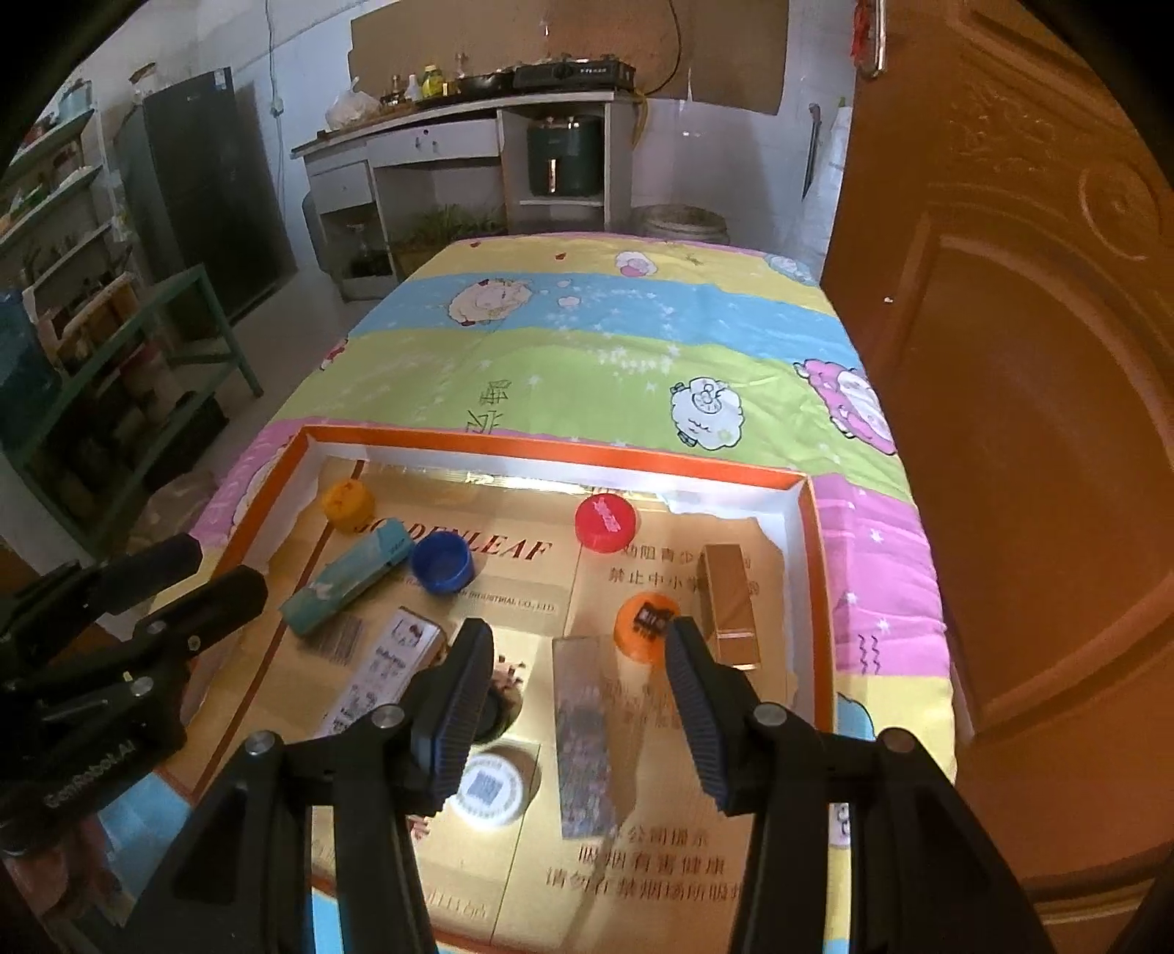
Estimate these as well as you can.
### How much is the width of the red cap located at <605, 518>?
0.030 m

### What's the z-distance of the orange cap located at <642, 621> from the camera?
0.185 m

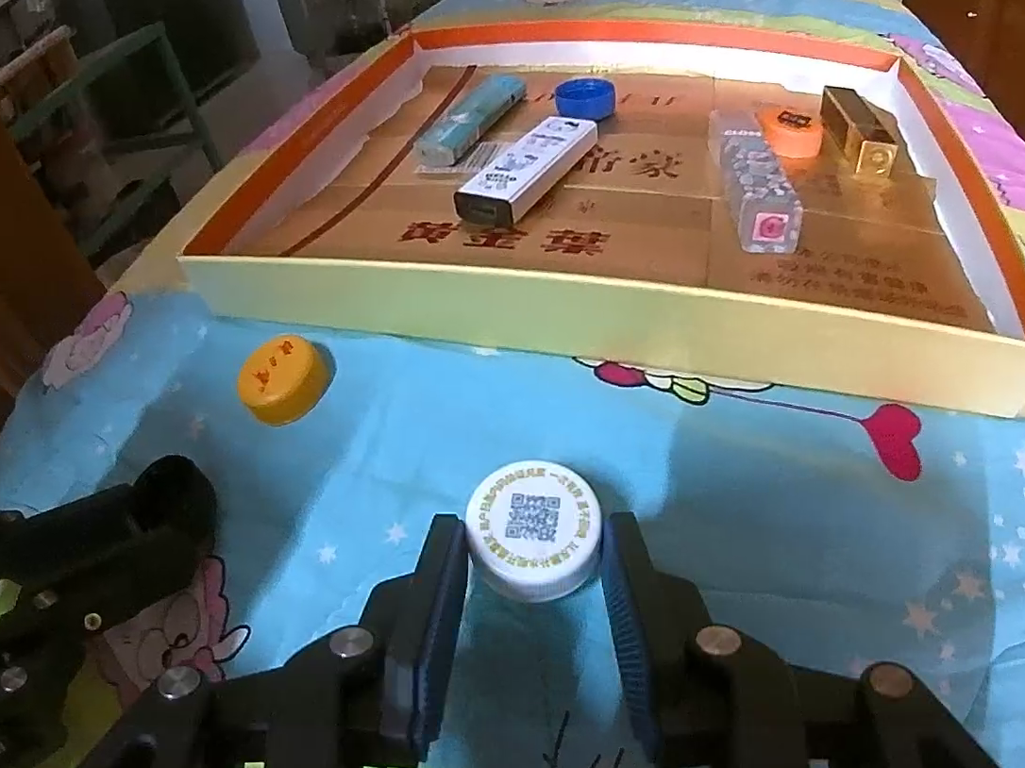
### How much is the width of the white cap?
0.028 m

### What's the z-distance of the white cap from the camera?
0.119 m

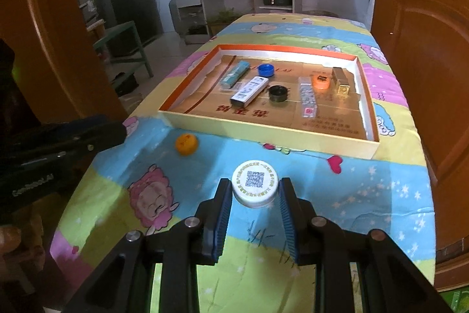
### What's the z-distance of the blue cap located at <266, 70> from the camera?
0.355 m

